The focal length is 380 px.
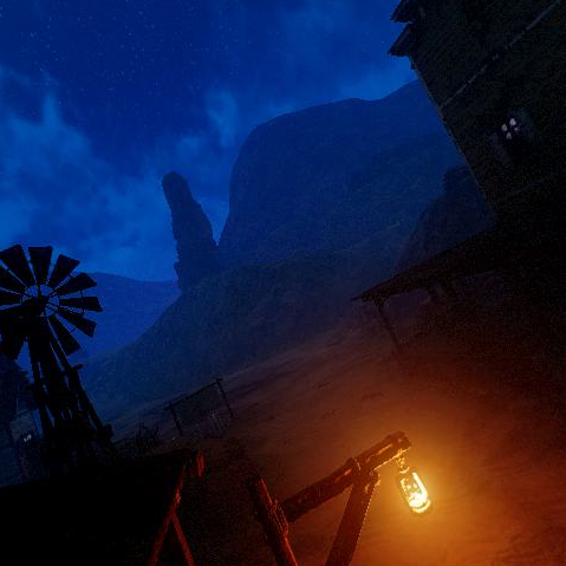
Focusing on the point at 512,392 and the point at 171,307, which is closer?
the point at 512,392

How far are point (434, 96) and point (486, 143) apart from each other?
9.03 ft

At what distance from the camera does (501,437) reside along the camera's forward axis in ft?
30.2

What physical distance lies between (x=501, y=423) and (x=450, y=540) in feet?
12.8

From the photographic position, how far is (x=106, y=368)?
71691mm

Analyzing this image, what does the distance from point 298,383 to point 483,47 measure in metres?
18.3

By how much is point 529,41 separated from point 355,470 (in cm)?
1274

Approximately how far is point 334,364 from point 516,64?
57.4 feet

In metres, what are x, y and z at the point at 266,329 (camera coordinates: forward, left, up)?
(47.50, 2.16, -5.62)

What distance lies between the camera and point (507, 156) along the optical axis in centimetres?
1268

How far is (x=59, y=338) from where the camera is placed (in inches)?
328

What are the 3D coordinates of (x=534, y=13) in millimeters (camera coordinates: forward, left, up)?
(10382, -6871, 7399)

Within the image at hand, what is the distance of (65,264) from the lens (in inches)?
360

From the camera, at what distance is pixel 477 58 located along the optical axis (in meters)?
12.2

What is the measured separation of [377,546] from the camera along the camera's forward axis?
7435mm

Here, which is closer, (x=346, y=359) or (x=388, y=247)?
(x=346, y=359)

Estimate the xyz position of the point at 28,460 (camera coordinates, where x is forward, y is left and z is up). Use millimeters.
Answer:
(22872, 15569, -10797)

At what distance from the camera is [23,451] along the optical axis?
887 inches

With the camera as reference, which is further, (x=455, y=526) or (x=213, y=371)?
(x=213, y=371)

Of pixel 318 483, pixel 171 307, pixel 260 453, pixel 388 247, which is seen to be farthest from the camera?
pixel 171 307

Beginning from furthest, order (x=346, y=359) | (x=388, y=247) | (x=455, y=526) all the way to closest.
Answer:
(x=388, y=247)
(x=346, y=359)
(x=455, y=526)

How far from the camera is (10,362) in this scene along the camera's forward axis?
25.1 meters

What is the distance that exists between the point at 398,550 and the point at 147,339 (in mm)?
68860
